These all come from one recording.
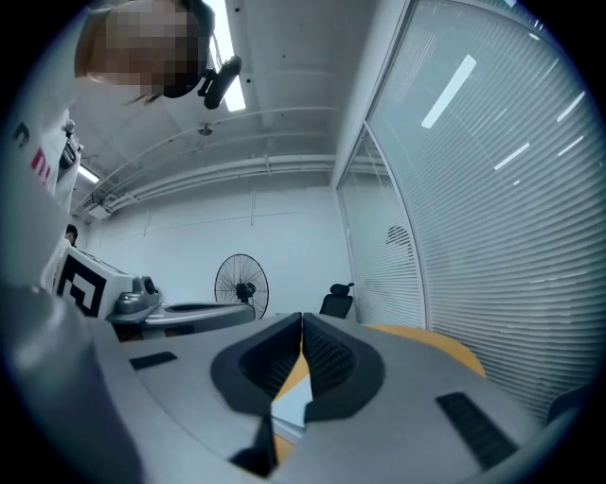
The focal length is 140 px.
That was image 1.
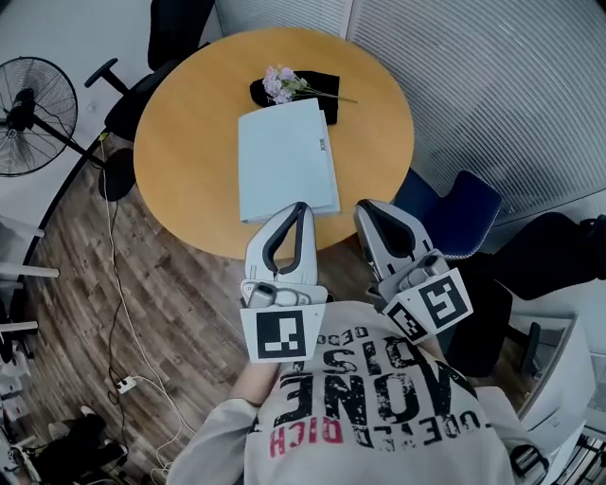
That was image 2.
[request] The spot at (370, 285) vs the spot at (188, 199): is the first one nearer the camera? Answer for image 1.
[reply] yes
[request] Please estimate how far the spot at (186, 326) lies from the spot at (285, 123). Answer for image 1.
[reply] 2.89 m
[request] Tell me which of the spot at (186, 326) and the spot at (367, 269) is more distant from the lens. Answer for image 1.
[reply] the spot at (367, 269)
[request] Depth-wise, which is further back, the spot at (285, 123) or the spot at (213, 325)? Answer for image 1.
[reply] the spot at (285, 123)
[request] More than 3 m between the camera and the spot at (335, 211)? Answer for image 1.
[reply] no
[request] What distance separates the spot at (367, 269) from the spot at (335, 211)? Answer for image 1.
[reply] 1.10 m
